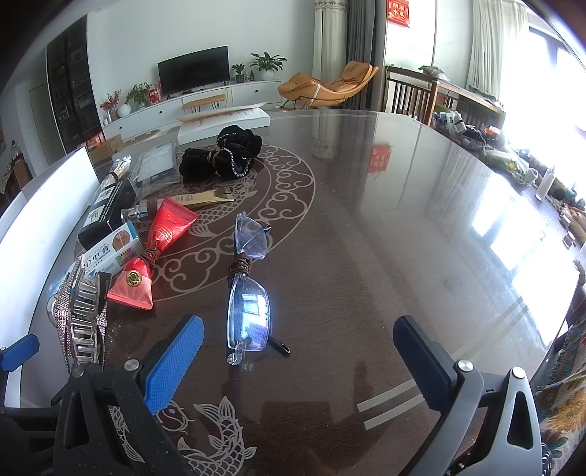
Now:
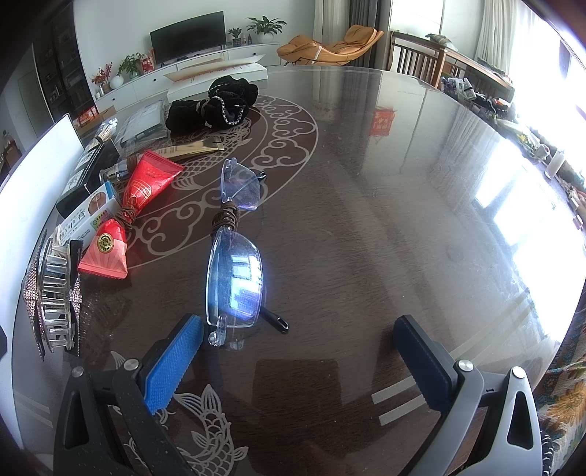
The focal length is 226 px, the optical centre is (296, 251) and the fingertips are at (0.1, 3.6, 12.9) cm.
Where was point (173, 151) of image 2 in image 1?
[188, 199]
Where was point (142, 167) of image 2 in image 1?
[163, 213]
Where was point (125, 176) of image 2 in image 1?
[145, 217]
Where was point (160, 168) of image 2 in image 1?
[179, 215]
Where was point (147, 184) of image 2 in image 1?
[168, 229]
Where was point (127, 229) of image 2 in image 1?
[151, 268]
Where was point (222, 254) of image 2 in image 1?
[237, 294]
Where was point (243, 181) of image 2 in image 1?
[252, 232]
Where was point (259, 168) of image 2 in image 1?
[264, 220]
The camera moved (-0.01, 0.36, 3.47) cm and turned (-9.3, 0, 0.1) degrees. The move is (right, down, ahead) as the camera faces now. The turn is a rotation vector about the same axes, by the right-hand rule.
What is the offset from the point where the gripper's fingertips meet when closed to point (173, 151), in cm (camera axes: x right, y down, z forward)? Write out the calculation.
In image 1: (188, 199)
Lens distortion: too large to triangulate
Depth by eye ≈ 18.2 cm
Right of the camera ≈ -12.1 cm
Down from the camera ≈ -9.8 cm
From the fingertips = (right, down, depth) − fingertips = (-12.1, -9.8, 18.2) − (0.1, 3.6, 12.9) = (-12.2, -13.4, 5.3) cm
Is that point where the fingertips would close? no
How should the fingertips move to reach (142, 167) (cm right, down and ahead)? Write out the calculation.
In image 1: (163, 213)
Lens distortion: too large to triangulate
Depth by eye ≈ 14.8 cm
Right of the camera ≈ -13.0 cm
Down from the camera ≈ -7.1 cm
From the fingertips = (right, down, depth) − fingertips = (-13.0, -7.1, 14.8) − (0.1, 3.6, 12.9) = (-13.1, -10.7, 1.9) cm
Is that point where the fingertips would close? no
